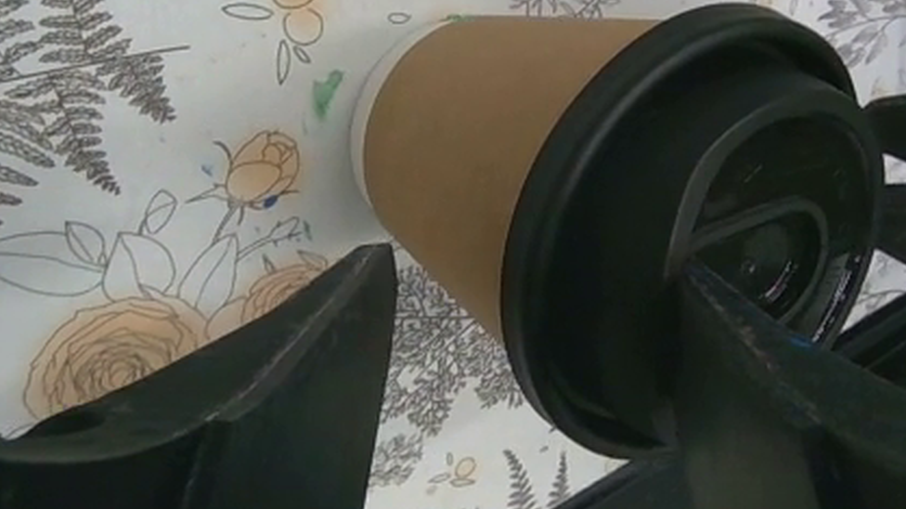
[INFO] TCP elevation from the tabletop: 8.2 cm
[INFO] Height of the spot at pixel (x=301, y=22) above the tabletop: 0.0 cm
